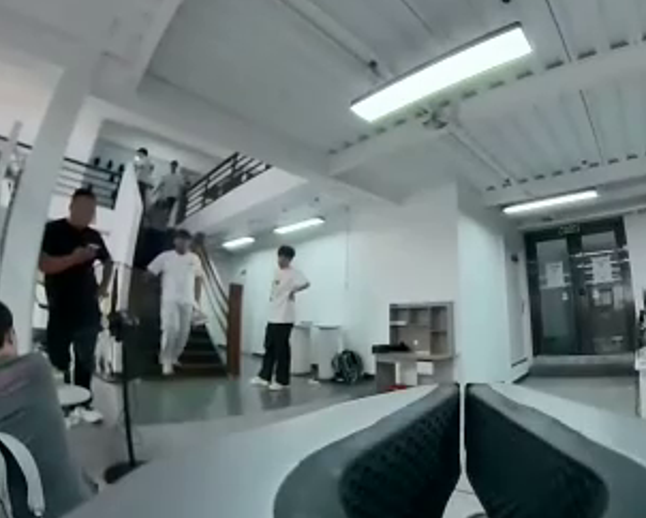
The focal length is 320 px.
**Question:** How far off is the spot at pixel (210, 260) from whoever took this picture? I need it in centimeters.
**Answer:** 604.2 cm

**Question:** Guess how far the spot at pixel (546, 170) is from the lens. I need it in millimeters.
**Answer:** 3066 mm

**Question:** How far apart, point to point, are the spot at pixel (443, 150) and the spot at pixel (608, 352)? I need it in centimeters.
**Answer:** 398.9 cm

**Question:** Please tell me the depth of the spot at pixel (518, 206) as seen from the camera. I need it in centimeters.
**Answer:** 329.1 cm

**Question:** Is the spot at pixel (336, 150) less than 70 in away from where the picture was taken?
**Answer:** no

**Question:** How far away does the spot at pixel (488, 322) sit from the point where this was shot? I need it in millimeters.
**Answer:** 3652 mm

